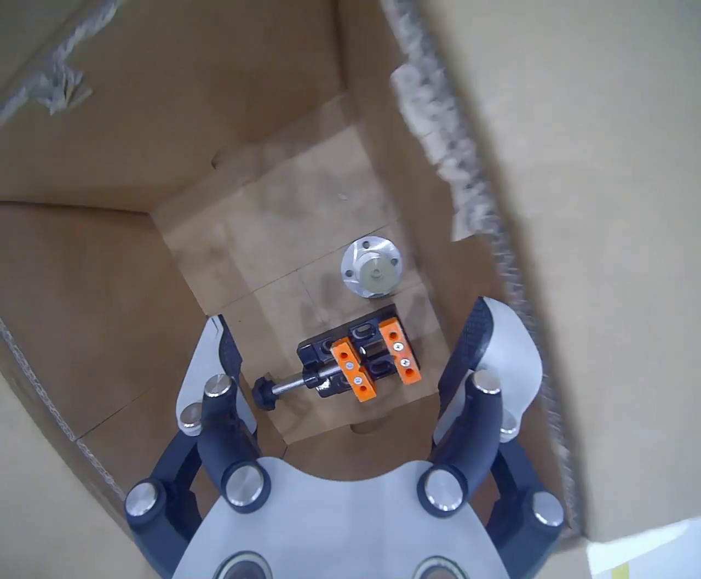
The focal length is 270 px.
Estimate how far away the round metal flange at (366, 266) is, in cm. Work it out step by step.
True span ≈ 5.7 cm
Endpoints: (340, 264), (403, 270)
Span in the image = sqrt((403 - 340)^2 + (270 - 264)^2) = 63 px
Depth = focal length * true span / span in the image = 270 * 5.7 / 63 = 24.4 cm
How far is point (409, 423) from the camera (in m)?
0.25
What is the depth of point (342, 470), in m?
0.23
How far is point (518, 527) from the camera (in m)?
0.07
